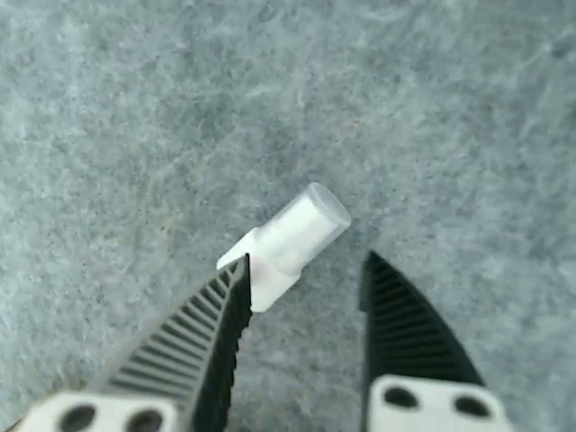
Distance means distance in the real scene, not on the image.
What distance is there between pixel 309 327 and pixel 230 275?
41mm

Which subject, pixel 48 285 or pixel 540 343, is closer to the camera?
pixel 540 343

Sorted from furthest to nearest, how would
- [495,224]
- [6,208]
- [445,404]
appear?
[6,208]
[495,224]
[445,404]

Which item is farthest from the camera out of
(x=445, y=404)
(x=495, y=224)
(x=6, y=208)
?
(x=6, y=208)

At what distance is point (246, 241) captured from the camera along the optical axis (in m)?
0.142

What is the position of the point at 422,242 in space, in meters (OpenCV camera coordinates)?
(0.042, 0.007, 0.127)

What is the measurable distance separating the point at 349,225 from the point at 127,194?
3.25 inches

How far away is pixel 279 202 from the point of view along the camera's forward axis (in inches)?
5.37

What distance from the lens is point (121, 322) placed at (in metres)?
0.165

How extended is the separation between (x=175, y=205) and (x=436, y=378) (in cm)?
10.3

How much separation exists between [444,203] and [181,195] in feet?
0.290

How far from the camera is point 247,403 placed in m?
0.158

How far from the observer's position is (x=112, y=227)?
15.6 centimetres

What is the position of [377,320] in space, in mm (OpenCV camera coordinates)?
(22, 25, 98)

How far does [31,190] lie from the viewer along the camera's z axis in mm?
163

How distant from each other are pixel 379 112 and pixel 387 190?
24 mm

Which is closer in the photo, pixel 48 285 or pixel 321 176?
pixel 321 176

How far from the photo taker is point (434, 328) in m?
0.096

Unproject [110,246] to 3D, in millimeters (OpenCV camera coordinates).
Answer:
(-69, 11, 158)

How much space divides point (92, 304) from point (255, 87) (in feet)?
0.362

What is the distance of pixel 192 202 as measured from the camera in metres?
0.145

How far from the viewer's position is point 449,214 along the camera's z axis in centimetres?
12.4

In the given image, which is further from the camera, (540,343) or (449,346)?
(540,343)
